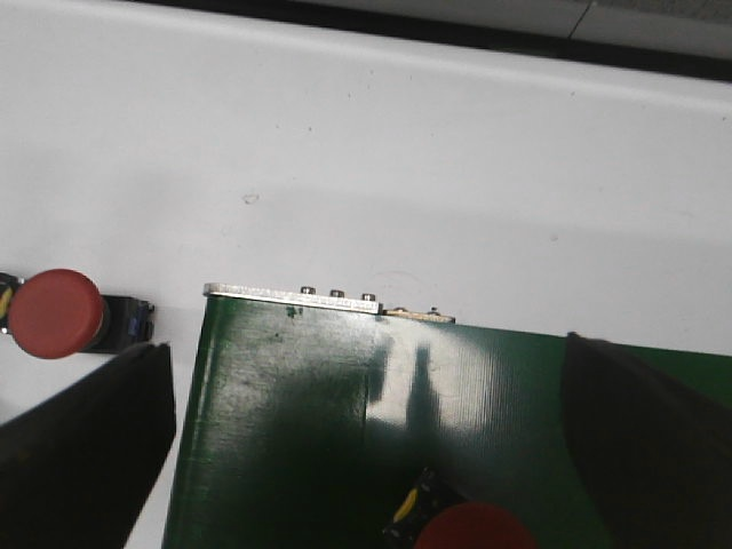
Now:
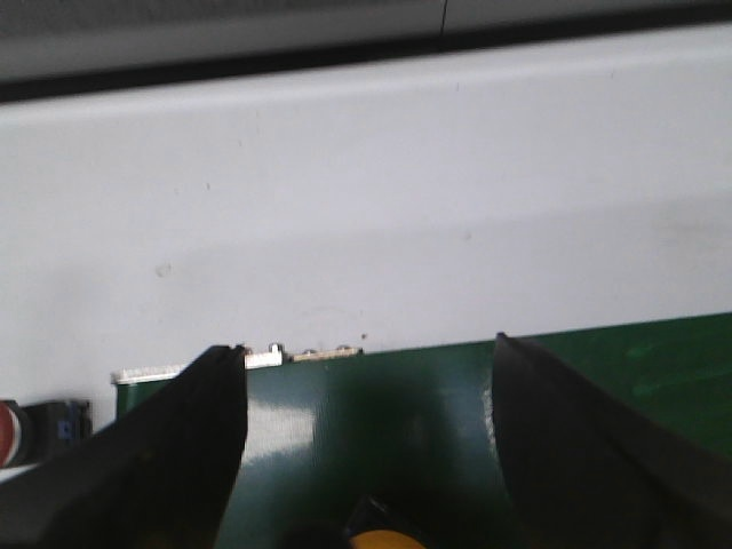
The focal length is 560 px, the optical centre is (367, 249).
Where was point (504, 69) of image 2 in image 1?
[622, 86]
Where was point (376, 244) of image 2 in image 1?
[462, 224]
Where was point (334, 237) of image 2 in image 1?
[423, 208]
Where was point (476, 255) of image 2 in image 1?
[557, 259]
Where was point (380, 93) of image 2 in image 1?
[496, 79]
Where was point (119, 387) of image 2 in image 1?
[210, 298]
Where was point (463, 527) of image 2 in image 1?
[520, 509]
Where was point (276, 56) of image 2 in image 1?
[403, 17]
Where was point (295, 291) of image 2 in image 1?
[375, 250]
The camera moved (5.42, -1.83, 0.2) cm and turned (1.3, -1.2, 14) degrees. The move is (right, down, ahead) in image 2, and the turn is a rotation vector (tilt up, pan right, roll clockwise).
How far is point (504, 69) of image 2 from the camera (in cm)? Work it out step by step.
Match in image 1: (622, 86)
Lens distortion: small
With the camera's turn undone = (622, 86) rotated by (-1.3, 1.2, -14) degrees = (588, 40)
Disparity in x = 588 - 504 = 84 px
Pixels from centre = 588 - 367 = 221 px
Depth = (focal length * move right - pixels from centre * move ahead) / disparity = (560 * 5.42 - 221 * 0.2) / 84 = (3035.2 - 44.2) / 84 = 2991 / 84 = 35.6 cm
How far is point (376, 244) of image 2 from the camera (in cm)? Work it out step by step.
Match in image 1: (462, 224)
Lens distortion: small
With the camera's turn undone = (462, 224) rotated by (-1.3, 1.2, -14) degrees = (467, 213)
Disparity in x = 467 - 376 = 91 px
Pixels from centre = 467 - 367 = 100 px
Depth = (focal length * move right - pixels from centre * move ahead) / disparity = (560 * 5.42 - 100 * 0.2) / 91 = (3035.2 - 20) / 91 = 3015.2 / 91 = 33.1 cm
